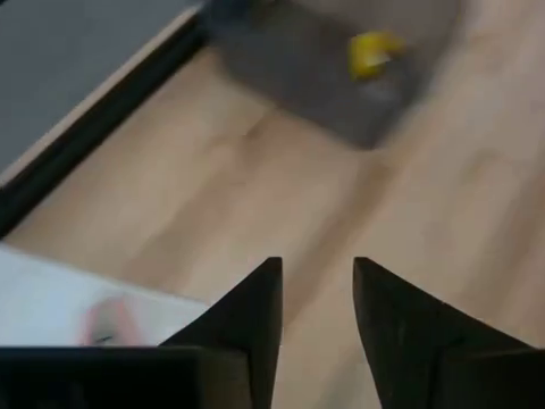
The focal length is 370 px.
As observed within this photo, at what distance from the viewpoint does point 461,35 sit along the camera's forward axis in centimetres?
37.7

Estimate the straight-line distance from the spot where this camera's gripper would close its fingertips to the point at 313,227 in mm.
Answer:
196

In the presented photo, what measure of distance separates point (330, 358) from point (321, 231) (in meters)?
0.098

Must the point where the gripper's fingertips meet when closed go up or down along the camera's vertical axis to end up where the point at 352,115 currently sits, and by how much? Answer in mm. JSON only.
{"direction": "up", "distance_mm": 99}

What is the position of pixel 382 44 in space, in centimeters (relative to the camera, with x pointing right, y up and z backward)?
(10.6, 15.4, -35.1)

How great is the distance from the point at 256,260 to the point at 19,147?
4.286 ft

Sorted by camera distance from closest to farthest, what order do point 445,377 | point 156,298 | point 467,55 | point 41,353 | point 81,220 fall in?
1. point 41,353
2. point 445,377
3. point 156,298
4. point 81,220
5. point 467,55

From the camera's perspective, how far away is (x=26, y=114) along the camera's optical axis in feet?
4.281

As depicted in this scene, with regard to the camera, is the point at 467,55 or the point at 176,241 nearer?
the point at 176,241

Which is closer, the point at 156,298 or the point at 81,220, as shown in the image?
the point at 156,298

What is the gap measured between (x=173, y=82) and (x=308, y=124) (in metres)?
0.134

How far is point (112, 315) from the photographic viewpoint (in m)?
0.273

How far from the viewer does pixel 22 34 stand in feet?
4.663

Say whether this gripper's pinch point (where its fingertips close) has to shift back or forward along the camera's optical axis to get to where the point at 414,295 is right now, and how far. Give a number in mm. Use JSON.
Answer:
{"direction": "back", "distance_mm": 31}

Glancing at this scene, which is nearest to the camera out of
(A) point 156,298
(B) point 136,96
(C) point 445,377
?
(C) point 445,377

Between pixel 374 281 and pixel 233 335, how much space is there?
40mm

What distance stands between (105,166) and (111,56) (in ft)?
4.209

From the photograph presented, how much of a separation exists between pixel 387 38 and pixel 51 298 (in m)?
0.370

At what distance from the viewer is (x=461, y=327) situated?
0.063 meters

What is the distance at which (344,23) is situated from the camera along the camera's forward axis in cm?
37.8

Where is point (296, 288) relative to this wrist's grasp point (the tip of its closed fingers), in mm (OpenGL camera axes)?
(5, -45, -178)

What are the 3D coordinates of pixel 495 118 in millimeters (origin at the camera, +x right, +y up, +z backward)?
(213, 82, -342)

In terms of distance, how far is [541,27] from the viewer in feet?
1.251

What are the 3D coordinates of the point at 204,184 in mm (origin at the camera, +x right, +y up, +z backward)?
(-57, 17, -316)

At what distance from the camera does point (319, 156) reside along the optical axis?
326 mm

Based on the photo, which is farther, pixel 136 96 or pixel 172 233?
pixel 136 96

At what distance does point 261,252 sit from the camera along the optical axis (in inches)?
11.67
